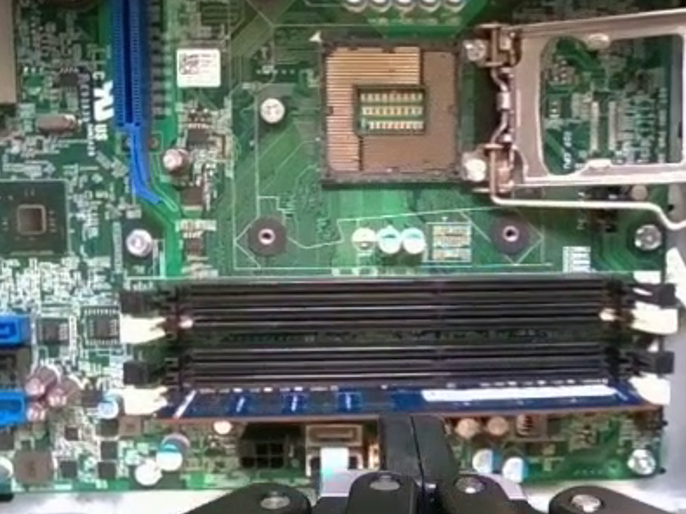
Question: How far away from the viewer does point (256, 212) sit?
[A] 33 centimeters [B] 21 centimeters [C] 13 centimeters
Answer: B

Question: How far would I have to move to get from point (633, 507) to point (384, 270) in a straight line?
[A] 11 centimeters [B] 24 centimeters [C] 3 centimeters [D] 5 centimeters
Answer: A

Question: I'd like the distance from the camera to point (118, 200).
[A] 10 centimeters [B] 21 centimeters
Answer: B

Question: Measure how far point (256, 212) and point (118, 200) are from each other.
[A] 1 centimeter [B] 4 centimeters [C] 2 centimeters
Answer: B

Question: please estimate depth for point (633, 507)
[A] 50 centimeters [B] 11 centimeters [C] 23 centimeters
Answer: B

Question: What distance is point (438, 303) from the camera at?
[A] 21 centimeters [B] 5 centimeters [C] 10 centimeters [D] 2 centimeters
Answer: A

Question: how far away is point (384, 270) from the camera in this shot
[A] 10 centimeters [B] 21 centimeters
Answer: B

